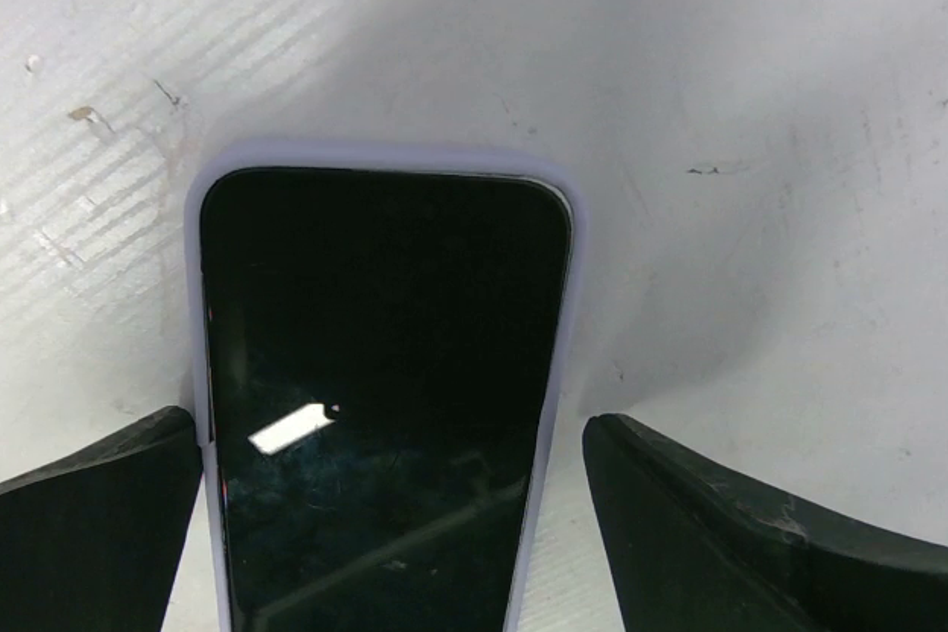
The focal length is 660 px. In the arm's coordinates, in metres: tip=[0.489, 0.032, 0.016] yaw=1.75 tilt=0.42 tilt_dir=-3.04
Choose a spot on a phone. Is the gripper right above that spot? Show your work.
Phone: at (380, 255)
Going straight down, the gripper lands at: (392, 415)
Error right in the picture ≈ -0.002 m
Error up in the picture ≈ 0.039 m
Picture right, in the arm's axes = (cos(yaw), sin(yaw)) = (cos(1.75), sin(1.75)) = (-0.178, 0.984)
Picture up, in the arm's axes = (-sin(yaw), cos(yaw)) = (-0.984, -0.178)
Move = error right * picture right + error up * picture up = -0.002 * (-0.178, 0.984) + 0.039 * (-0.984, -0.178) = (-0.038, -0.009) m
Goal = tip + move = (0.489, 0.032) + (-0.038, -0.009) = (0.451, 0.023) m
Distance to move = sqrt((-0.038)^2 + (-0.009)^2) = 0.039 m
Lined up (within 0.02 m)? 0.039 >= 0.02, so no
